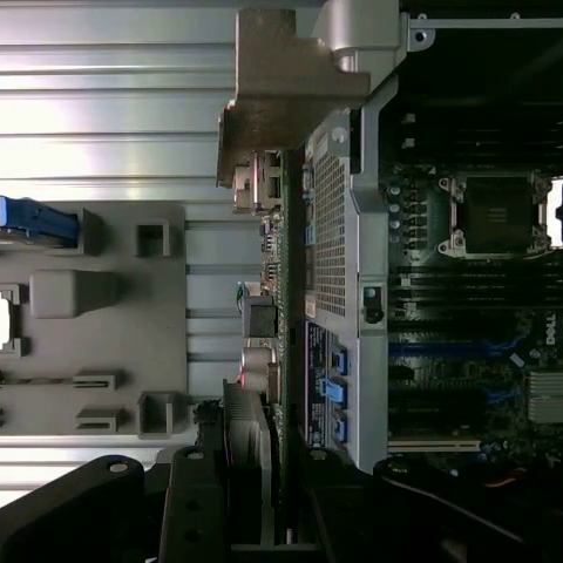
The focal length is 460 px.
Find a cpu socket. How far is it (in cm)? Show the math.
Pixel: (497, 208)
Edge pixels: (450, 214), (546, 216)
Apparent size = sqrt((546 - 450)**2 + (216 - 214)**2) = 96 px
Physical size ~ 8.3 cm
Depth = focal length * physical size / apparent size = 460 * 8.3 / 96 = 39.8 cm
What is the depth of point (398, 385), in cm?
40.4
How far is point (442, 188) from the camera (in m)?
0.396
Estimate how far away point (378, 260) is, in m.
0.250
